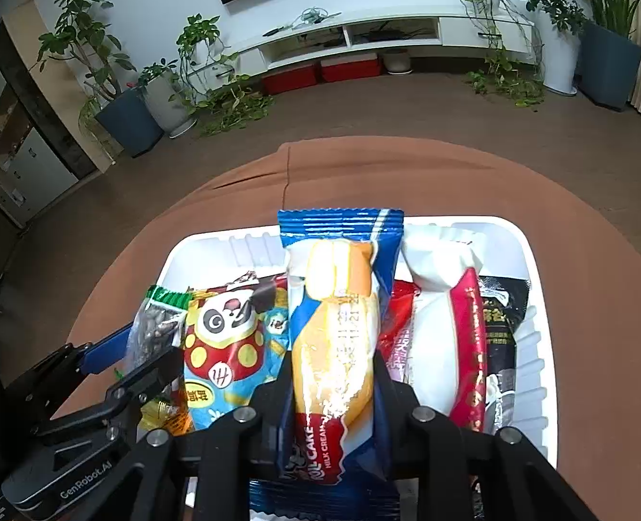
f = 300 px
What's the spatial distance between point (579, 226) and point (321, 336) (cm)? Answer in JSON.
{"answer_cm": 25.5}
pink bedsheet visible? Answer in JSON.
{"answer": false}
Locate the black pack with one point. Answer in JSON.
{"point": [503, 321]}
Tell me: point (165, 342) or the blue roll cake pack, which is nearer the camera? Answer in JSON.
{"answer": "blue roll cake pack"}
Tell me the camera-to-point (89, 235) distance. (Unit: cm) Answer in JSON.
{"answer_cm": 162.2}
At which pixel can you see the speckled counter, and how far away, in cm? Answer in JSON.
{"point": null, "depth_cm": null}
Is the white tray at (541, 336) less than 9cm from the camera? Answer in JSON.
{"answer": false}
